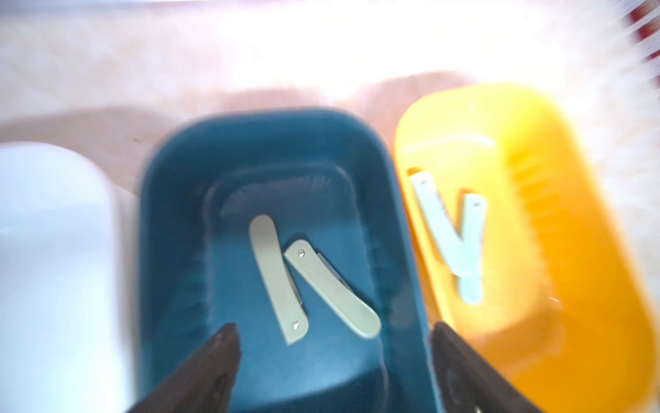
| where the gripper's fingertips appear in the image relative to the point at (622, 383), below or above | above |
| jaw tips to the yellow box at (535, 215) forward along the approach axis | 14 cm |
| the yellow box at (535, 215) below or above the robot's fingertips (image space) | above |
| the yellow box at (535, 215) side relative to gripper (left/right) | right |
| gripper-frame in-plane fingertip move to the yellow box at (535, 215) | right 21 cm, then down 3 cm |
